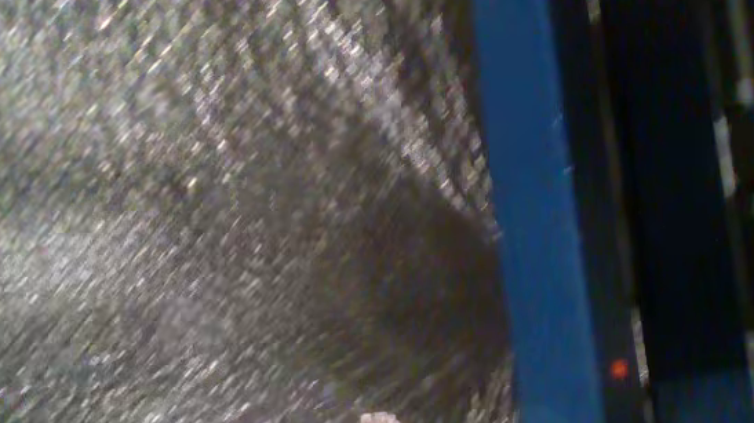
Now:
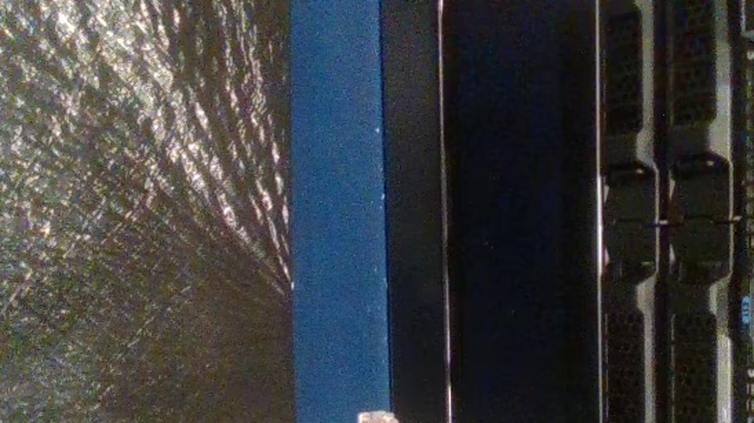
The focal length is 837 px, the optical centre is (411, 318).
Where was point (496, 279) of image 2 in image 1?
[669, 224]
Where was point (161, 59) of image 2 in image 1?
[391, 90]
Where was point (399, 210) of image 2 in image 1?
[580, 178]
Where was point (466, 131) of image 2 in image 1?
[629, 108]
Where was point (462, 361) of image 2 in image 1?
[643, 292]
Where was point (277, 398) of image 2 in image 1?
[492, 320]
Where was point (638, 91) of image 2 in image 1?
[740, 48]
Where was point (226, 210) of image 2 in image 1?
[443, 185]
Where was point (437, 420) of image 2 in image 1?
[627, 341]
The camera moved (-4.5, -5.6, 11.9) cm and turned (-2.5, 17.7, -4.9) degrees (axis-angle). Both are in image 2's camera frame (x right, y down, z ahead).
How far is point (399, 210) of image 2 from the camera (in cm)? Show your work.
In image 1: (580, 178)
Lens distortion: small
Corrected for the turn = (580, 178) rotated by (2.5, -17.7, 4.9) degrees = (332, 146)
Shift in x = 332 - 399 = -67 px
Pixels from centre = 332 - 411 = -79 px
Depth = (focal length × move right - pixels from centre × move ahead) / shift = (837 × (-4.5) - (-79) × 11.9) / (-67) = (-3766.5 - (-940.1)) / (-67) = -2826.4 / (-67) = 42.2 cm
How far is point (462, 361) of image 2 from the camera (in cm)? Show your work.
In image 1: (643, 292)
Lens distortion: small
Corrected for the turn = (643, 292) rotated by (2.5, -17.7, 4.9) degrees = (382, 265)
Shift in y = 265 - 361 = -96 px
Pixels from centre = 265 - 318 = -53 px
Depth = (focal length × move down - pixels from centre × move ahead) / shift = (837 × (-5.6) - (-53) × 11.9) / (-96) = (-4687.2 - (-630.7)) / (-96) = -4056.5 / (-96) = 42.3 cm
